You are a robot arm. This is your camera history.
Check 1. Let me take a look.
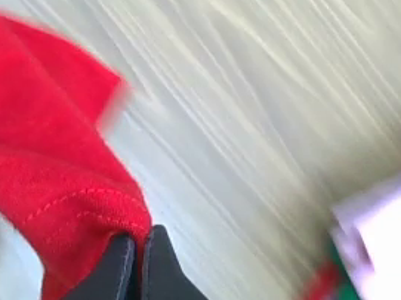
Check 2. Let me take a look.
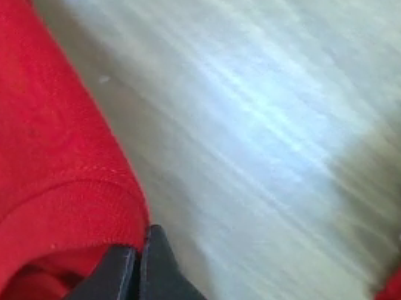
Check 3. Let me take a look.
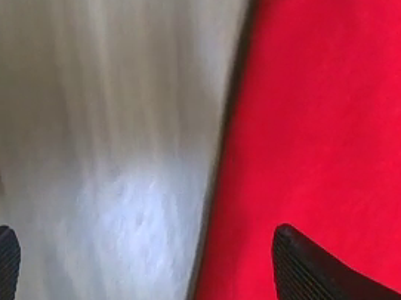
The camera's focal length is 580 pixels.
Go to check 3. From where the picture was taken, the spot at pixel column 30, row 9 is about 142 millimeters away.
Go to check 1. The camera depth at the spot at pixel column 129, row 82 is 362 millimeters.
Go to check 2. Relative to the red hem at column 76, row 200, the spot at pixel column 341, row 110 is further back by 132 millimeters.
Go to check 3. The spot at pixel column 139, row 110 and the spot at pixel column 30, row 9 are 39 millimeters apart.
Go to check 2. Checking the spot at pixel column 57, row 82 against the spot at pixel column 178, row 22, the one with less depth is the spot at pixel column 57, row 82.
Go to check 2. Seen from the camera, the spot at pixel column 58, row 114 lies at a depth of 156 millimeters.
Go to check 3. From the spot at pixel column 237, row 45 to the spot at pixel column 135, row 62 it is 29 millimeters.
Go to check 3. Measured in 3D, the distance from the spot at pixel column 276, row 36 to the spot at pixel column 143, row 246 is 73 millimeters.
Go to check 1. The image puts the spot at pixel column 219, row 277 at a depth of 382 millimeters.
